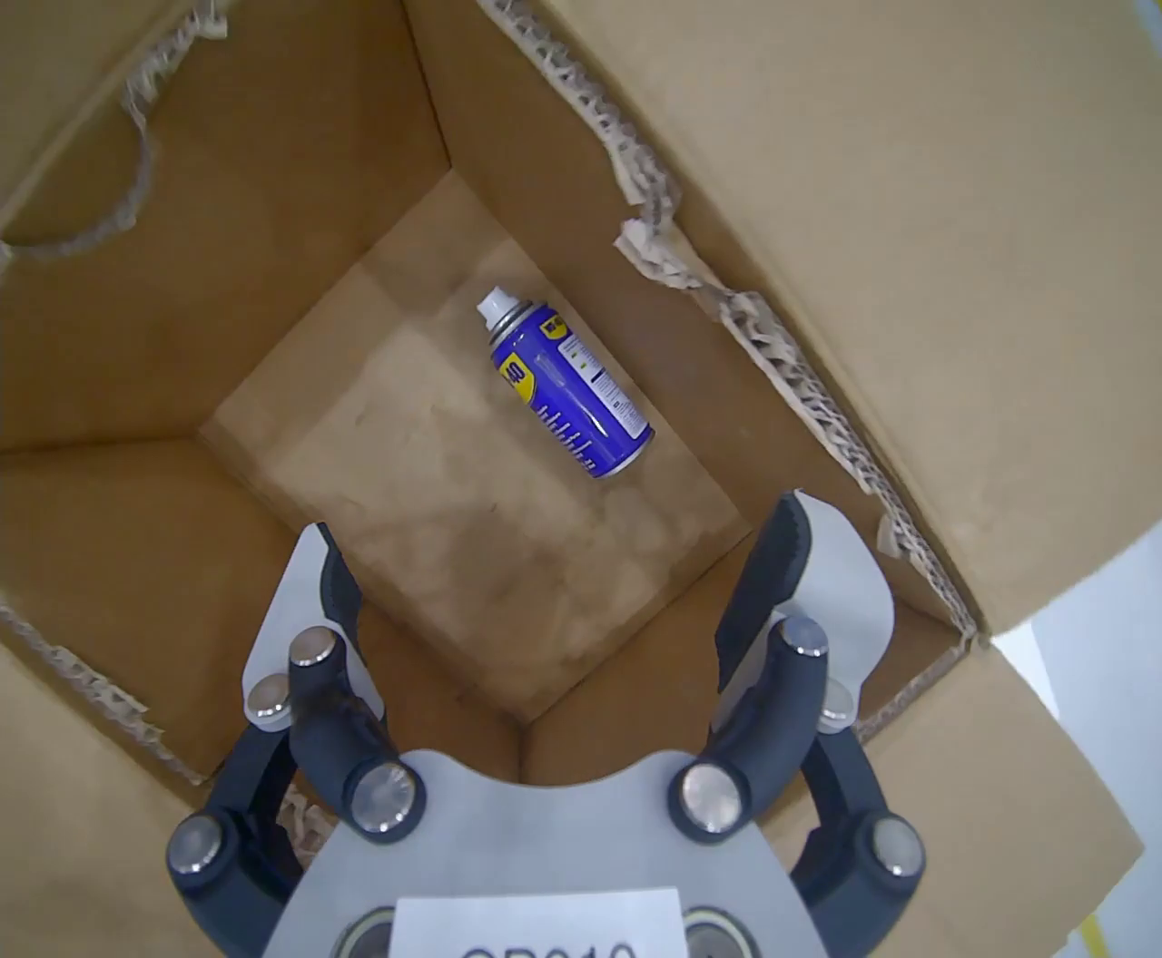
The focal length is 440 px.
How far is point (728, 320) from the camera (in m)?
0.12
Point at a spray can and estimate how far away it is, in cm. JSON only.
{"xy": [564, 395], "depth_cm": 23.0}
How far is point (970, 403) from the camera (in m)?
0.12
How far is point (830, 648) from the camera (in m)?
0.08
